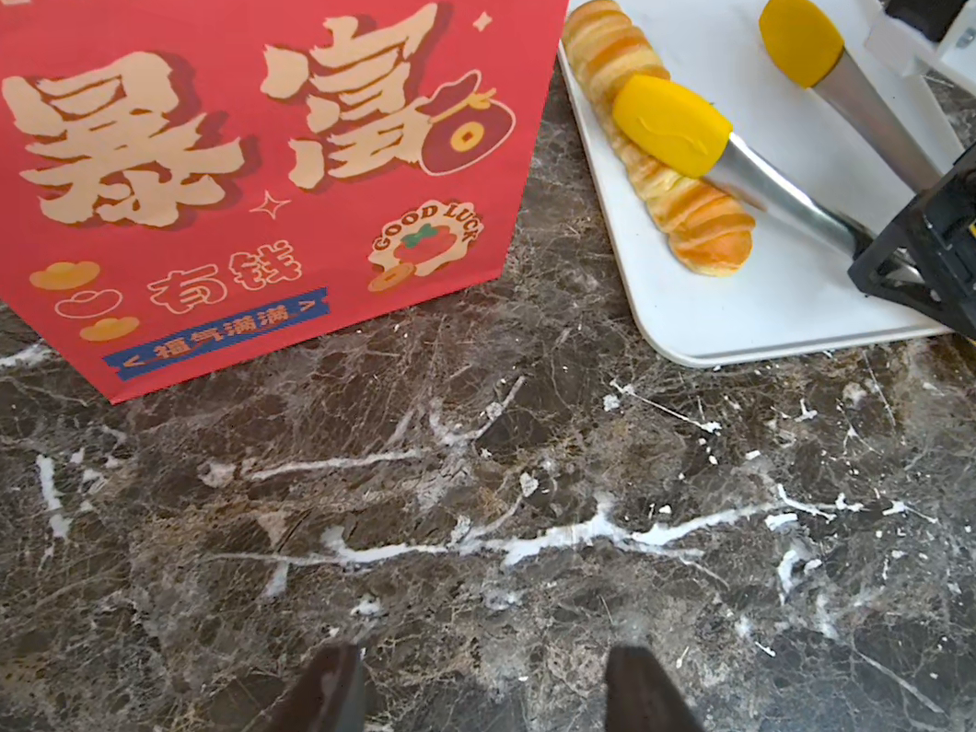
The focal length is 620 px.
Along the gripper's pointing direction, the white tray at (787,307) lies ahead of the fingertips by 10.7 in.
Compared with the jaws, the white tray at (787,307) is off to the right.
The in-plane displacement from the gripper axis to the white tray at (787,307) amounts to 7.2 in right and 2.8 in down.
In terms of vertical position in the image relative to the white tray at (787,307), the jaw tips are further down.
